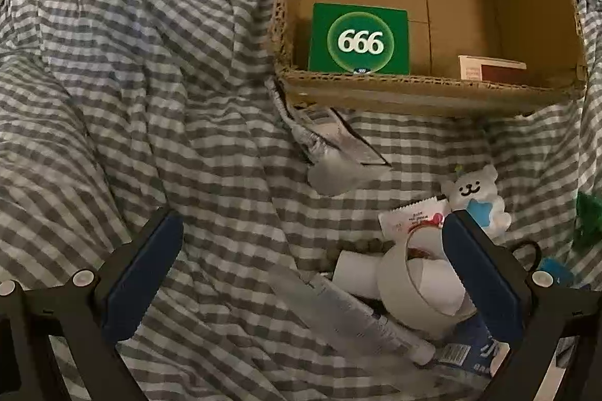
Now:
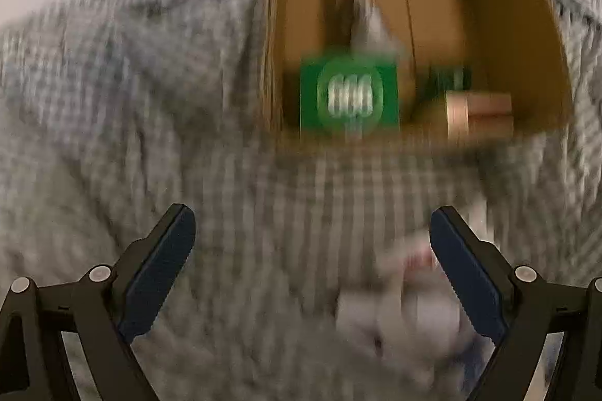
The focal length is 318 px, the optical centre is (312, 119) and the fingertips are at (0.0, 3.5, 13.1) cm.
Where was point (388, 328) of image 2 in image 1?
[388, 297]
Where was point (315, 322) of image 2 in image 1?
[309, 281]
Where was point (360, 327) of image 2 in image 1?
[358, 291]
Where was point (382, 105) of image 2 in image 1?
[393, 50]
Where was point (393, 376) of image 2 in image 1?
[390, 348]
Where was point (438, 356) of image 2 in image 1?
[439, 328]
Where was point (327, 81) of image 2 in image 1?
[339, 24]
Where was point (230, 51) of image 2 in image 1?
[245, 9]
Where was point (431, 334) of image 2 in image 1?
[433, 303]
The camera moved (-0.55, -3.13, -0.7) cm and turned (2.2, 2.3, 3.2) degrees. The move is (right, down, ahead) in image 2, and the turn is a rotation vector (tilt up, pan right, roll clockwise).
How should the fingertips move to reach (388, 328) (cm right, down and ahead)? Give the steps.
Match in image 1: (388, 297)
Lens distortion: too large to triangulate
Depth ≈ 19.8 cm
Right of the camera ≈ 5.8 cm
Down from the camera ≈ 15.9 cm
From the fingertips = (right, down, depth) − fingertips = (5.8, 15.9, 19.8) − (0.0, 3.5, 13.1) = (5.8, 12.4, 6.7) cm
Would the fingertips close on that exact spot? no
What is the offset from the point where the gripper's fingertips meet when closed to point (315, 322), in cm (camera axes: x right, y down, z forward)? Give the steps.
Match in image 1: (309, 281)
Lens distortion: too large to triangulate
Depth ≈ 20.9 cm
Right of the camera ≈ 0.2 cm
Down from the camera ≈ 15.8 cm
From the fingertips = (right, down, depth) − fingertips = (0.2, 15.8, 20.9) − (0.0, 3.5, 13.1) = (0.2, 12.3, 7.8) cm
Would the fingertips close on that exact spot? no
